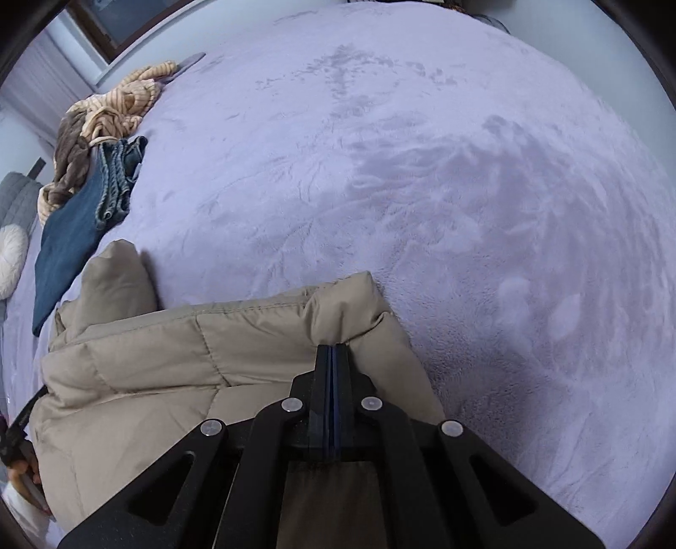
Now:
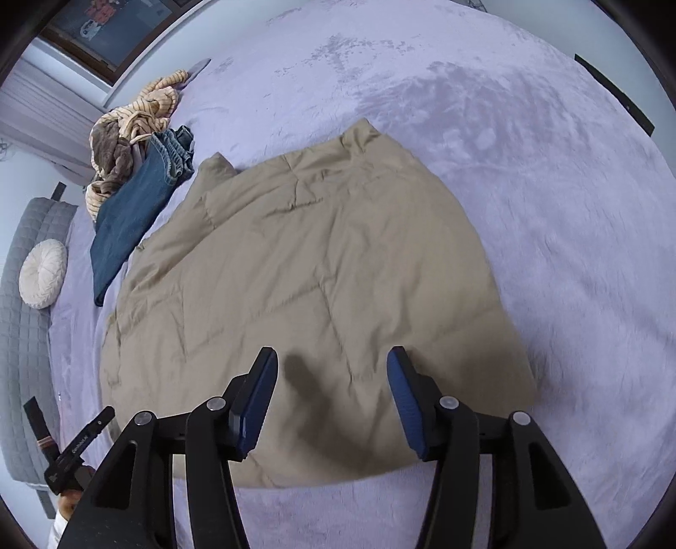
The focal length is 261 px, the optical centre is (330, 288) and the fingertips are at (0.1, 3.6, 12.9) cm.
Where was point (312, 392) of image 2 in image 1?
out of view
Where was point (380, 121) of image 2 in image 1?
[390, 232]
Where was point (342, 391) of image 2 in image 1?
out of view
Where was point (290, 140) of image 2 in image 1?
[223, 231]
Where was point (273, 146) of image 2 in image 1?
[197, 236]
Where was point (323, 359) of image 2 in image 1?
out of view
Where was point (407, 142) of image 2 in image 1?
[433, 303]
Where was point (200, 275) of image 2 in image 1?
[90, 461]
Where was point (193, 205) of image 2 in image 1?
[78, 346]
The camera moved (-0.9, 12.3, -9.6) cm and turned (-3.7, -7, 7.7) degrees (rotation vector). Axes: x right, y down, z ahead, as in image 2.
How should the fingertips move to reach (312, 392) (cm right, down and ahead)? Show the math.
Match in image 1: out of view, so can't triangulate
Estimated depth ≈ 14.0 cm
Right of the camera ≈ -1.0 cm
Down from the camera ≈ 5.9 cm
From the fingertips = (right, down, depth) - fingertips = (-1.0, 5.9, 14.0) - (0.1, 3.6, 12.9) = (-1.1, 2.3, 1.1) cm
Would closing now pinch that exact spot? no
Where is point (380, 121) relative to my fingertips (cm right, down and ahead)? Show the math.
Match in image 1: (390, 232)
Lens distortion: too large to triangulate
Estimated depth ≈ 21.7 cm
Right of the camera ≈ 5.0 cm
Down from the camera ≈ -16.5 cm
From the fingertips = (right, down, depth) - fingertips = (5.0, -16.5, 21.7) - (0.1, 3.6, 12.9) = (4.9, -20.1, 8.8) cm
Would closing now pinch that exact spot? no
